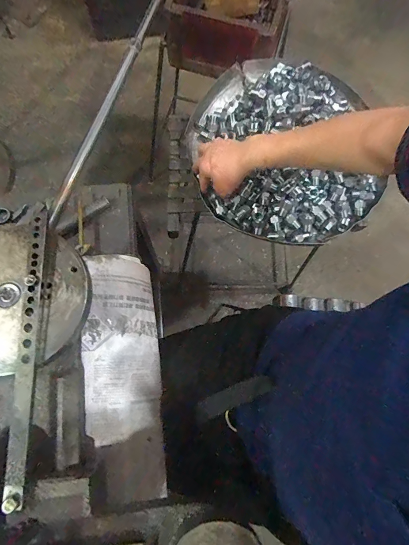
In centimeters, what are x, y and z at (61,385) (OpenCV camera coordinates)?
(-17.6, 13.9, 38.6)

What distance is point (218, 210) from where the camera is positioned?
0.579m

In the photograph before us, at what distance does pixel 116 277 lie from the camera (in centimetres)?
52.8

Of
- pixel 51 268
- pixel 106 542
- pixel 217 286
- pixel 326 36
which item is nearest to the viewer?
pixel 106 542

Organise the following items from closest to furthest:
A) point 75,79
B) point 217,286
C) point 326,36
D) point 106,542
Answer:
point 106,542, point 217,286, point 75,79, point 326,36

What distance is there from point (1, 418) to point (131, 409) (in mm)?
175

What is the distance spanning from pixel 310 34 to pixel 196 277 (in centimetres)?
143.8

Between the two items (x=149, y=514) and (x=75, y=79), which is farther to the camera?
(x=75, y=79)

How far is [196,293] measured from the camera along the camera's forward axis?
1.267 meters

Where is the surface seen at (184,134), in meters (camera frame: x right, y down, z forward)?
(-0.041, -0.285, 0.648)

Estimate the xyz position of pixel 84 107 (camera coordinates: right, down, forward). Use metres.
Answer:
(-0.573, -0.785, 1.497)

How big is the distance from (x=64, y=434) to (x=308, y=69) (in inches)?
29.46

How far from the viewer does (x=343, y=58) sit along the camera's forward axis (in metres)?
1.700

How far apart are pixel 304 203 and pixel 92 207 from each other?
1.256 ft

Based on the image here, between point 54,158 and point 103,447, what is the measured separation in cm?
136.8

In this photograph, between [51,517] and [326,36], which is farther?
[326,36]

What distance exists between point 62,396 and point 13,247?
20.1cm

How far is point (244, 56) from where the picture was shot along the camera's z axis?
0.712m

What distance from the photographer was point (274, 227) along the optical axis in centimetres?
58.6

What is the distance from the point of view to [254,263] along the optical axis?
133.5 cm

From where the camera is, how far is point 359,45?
5.569 ft

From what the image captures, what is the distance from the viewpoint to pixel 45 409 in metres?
0.400

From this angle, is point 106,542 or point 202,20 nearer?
point 106,542
